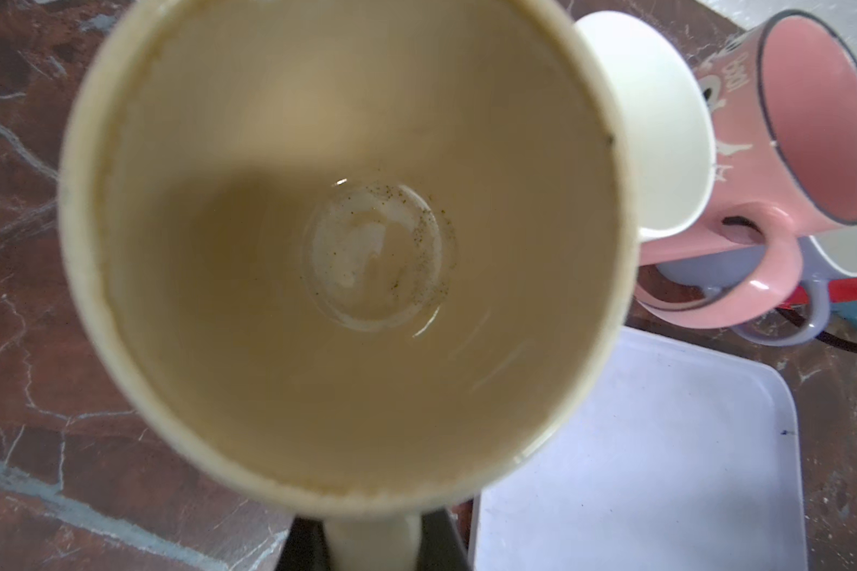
Q1. Give the horizontal offset in the image from the fingertips to the handle seen at (x=772, y=281). Give it in m. A rough figure will do.
A1. Right by 0.15 m

Q2. pointing at the pink mug seen at (x=800, y=157): required horizontal and vertical move
Give it in m. A rough figure will do.
A2. Right by 0.21 m / up by 0.06 m

Q3. in my own camera frame should I move up or down so I'm pointing straight at the handle seen at (x=772, y=281)
A3. Up

